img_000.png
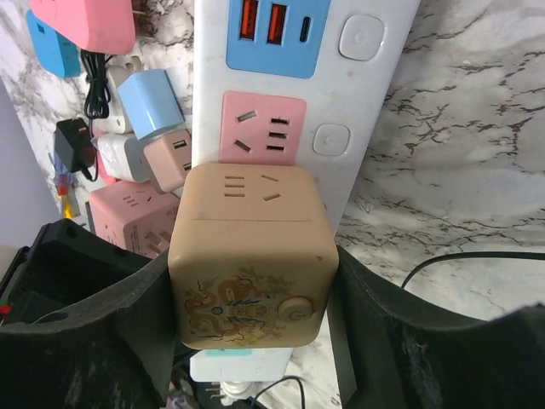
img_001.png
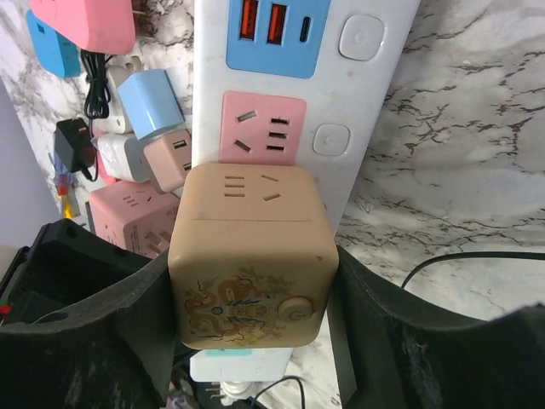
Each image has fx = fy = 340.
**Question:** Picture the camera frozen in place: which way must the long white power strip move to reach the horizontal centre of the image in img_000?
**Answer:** left

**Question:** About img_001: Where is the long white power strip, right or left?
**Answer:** right

